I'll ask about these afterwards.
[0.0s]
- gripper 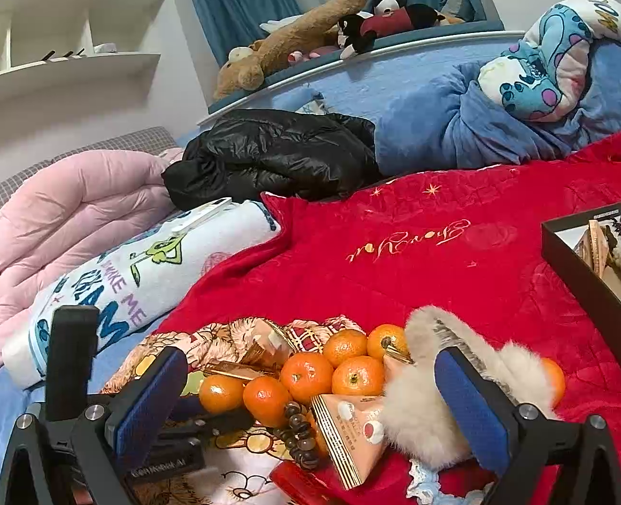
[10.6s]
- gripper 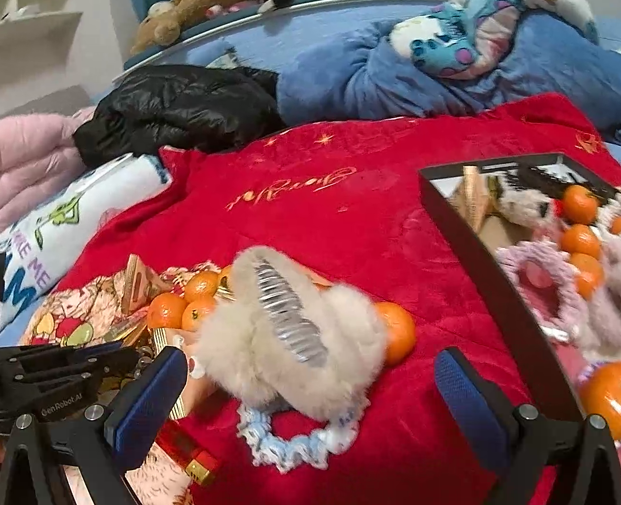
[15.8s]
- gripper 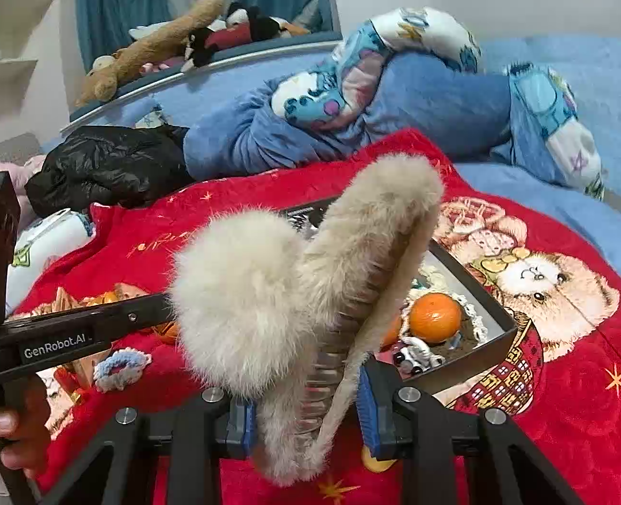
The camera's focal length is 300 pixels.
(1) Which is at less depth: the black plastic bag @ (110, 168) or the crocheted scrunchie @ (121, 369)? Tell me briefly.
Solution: Pretty sure it's the crocheted scrunchie.
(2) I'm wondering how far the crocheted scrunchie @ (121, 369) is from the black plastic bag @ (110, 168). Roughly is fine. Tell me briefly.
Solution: Best guess: 72cm.
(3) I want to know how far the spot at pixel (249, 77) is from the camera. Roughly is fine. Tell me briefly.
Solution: That's 112cm.
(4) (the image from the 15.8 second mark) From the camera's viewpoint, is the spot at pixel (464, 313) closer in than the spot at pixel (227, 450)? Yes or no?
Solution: no
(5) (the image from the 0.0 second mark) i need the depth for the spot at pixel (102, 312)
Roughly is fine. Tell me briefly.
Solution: Close to 38cm.
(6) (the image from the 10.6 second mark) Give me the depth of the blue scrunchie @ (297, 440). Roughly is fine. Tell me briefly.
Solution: Around 12cm.
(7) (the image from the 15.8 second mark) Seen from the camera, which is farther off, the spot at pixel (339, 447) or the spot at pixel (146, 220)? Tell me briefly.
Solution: My answer is the spot at pixel (146, 220).
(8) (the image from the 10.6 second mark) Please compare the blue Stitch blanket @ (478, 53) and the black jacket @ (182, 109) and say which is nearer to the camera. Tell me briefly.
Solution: The blue Stitch blanket, I think.
